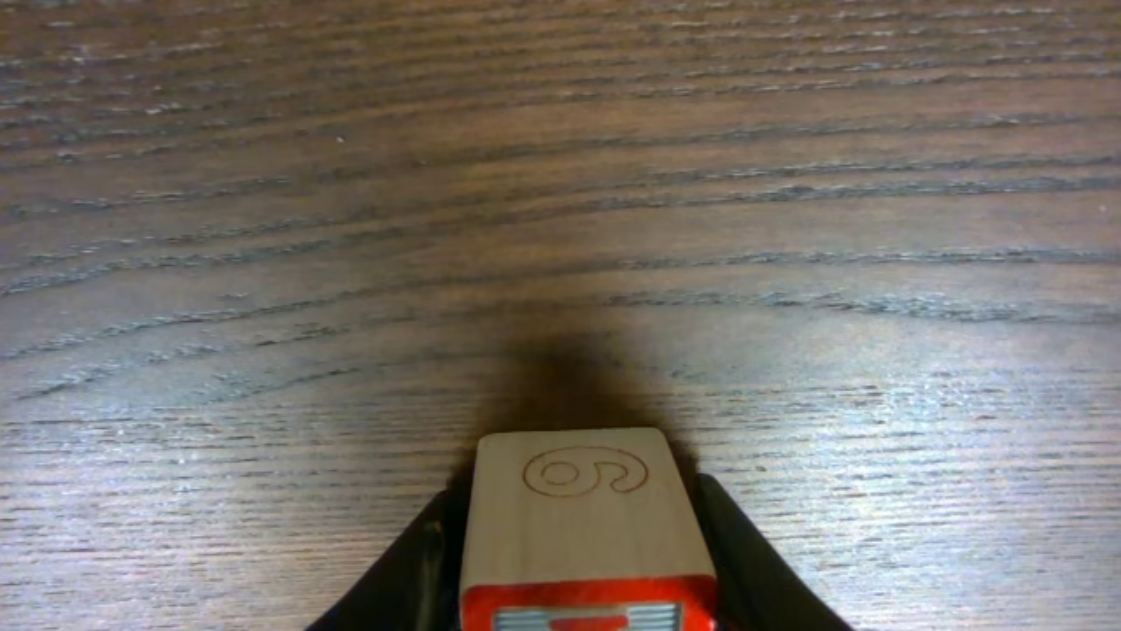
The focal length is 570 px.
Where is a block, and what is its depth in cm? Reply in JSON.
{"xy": [585, 553], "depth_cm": 7.2}
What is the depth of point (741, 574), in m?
0.070
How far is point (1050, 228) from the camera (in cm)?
8.4
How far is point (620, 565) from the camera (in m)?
0.070
